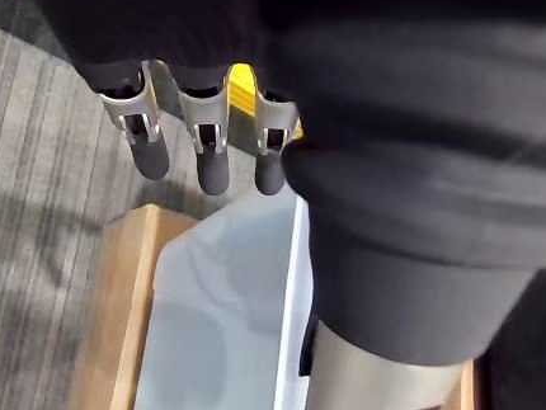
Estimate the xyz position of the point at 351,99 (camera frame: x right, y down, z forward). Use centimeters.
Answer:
(1.2, -1.5, 5.8)

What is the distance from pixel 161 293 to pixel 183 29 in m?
0.439

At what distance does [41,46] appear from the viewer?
1.883 feet

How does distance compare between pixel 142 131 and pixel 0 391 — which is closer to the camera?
pixel 142 131

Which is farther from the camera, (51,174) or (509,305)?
(51,174)

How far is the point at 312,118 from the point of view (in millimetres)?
66

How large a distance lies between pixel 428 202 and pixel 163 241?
0.487 metres

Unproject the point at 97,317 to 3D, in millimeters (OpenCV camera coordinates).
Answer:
(-249, 161, 543)

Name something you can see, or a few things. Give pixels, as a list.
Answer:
- bin wall (215, 406)

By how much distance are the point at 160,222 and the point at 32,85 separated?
0.258m

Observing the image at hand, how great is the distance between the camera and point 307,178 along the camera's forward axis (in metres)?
0.068

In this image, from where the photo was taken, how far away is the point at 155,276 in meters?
0.506

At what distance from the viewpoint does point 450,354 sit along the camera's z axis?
74 millimetres

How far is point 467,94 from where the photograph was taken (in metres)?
0.052

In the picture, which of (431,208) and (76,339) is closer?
(431,208)

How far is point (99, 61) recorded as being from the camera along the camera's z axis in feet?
0.309

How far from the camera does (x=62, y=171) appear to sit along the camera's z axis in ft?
1.824

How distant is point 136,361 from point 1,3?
0.510 meters
